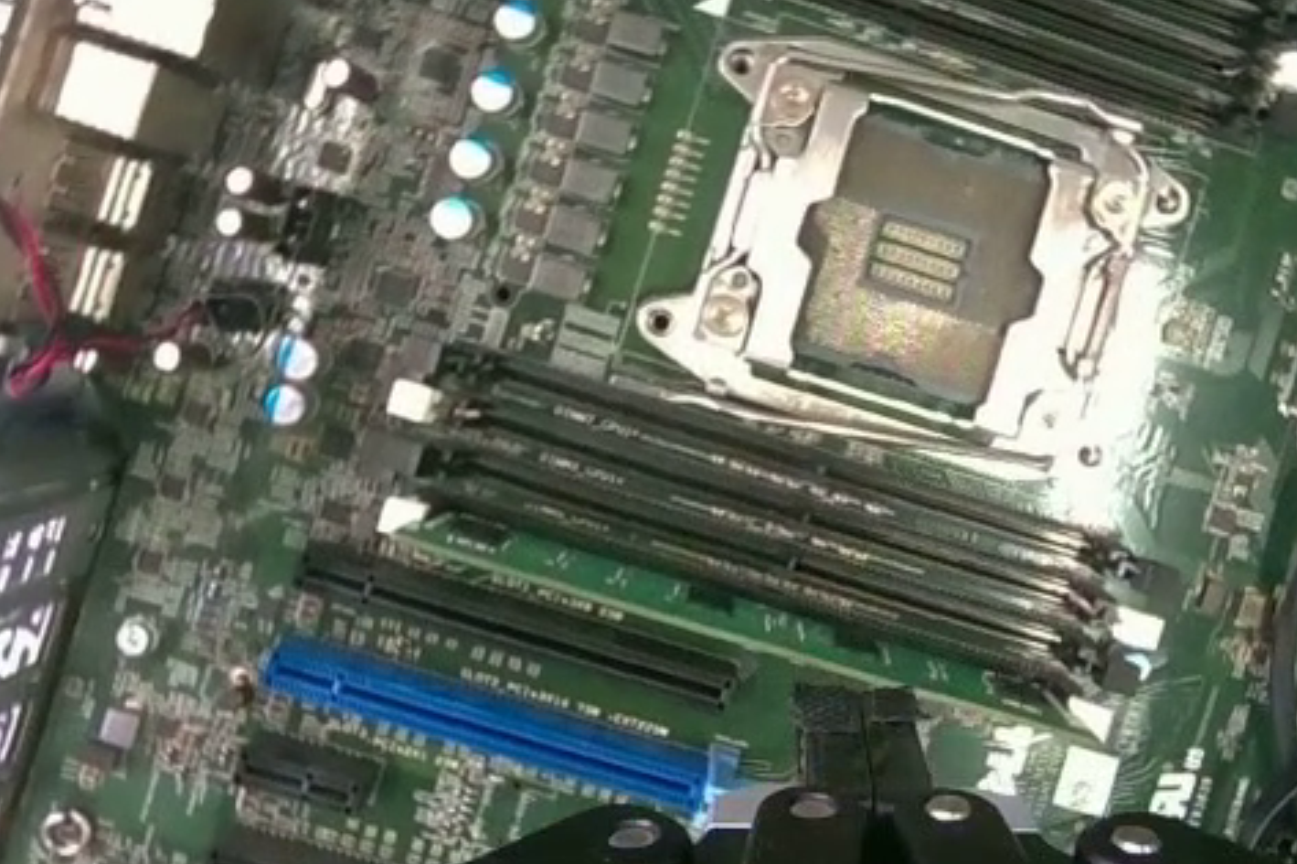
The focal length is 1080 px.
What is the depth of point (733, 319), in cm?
21.9
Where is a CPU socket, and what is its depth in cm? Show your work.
Location: (925, 242)
Endpoints: (873, 437), (956, 78)
Span in the image = sqrt((956 - 873)^2 + (437 - 78)^2) = 368 px
Physical span ≈ 7.6 cm
Depth = focal length * physical span / span in the image = 1080 * 7.6 / 368 = 22.3 cm
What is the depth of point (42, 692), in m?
0.217
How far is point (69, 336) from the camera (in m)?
0.210
